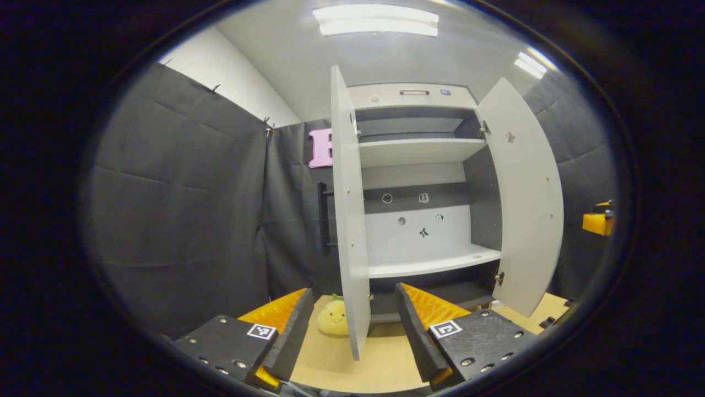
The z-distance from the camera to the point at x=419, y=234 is 349 millimeters.
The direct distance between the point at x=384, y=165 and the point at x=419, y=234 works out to 184 millimeters.
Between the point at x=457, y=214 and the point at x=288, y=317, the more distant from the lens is the point at x=457, y=214.
